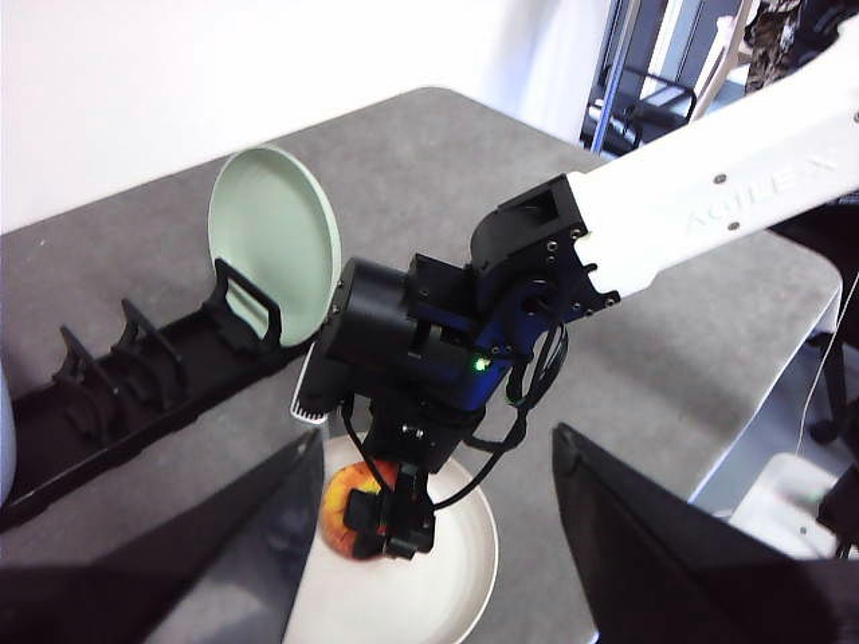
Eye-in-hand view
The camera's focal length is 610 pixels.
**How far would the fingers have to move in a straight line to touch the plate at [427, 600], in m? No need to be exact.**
Approx. 0.38 metres.

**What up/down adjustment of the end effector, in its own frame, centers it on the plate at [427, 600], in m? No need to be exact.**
0.29 metres down.

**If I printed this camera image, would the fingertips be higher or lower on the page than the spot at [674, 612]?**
Higher.

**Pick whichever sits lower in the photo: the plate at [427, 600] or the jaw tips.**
The plate at [427, 600].

